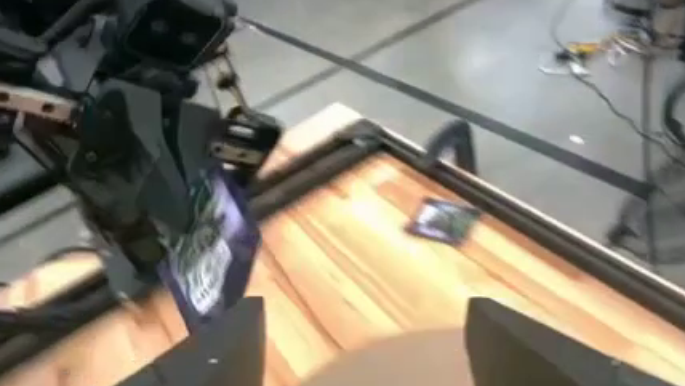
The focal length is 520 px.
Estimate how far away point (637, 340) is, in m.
0.455
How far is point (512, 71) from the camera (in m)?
2.524
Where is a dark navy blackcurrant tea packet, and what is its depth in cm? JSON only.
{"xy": [210, 257], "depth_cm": 21.3}
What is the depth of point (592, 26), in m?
2.636
